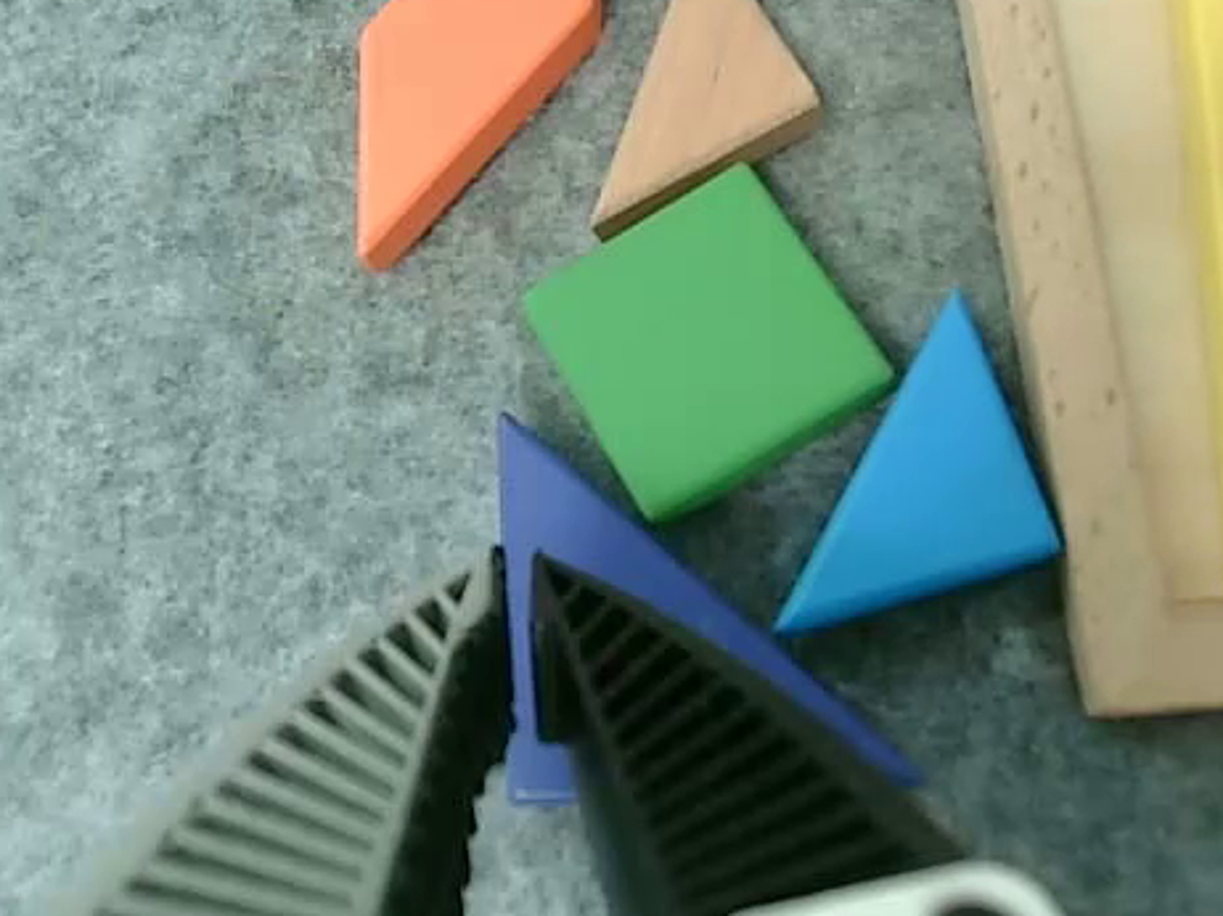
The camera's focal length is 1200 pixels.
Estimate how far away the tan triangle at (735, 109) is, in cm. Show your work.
Actual size ≈ 2.3 cm
Edge pixels: (644, 76), (803, 134)
Size in pixels = sqrt((803 - 644)^2 + (134 - 76)^2) = 169 px
Distance from the camera = focal length * actual size / size in pixels = 1200 * 2.3 / 169 = 16.3 cm
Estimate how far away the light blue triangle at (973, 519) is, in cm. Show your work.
Actual size ≈ 2.3 cm
Edge pixels: (862, 460), (1046, 558)
Size in pixels = sqrt((1046 - 862)^2 + (558 - 460)^2) = 208 px
Distance from the camera = focal length * actual size / size in pixels = 1200 * 2.3 / 208 = 13.3 cm
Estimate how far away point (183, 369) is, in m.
0.170
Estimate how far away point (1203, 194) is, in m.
0.142
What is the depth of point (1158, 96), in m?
0.149
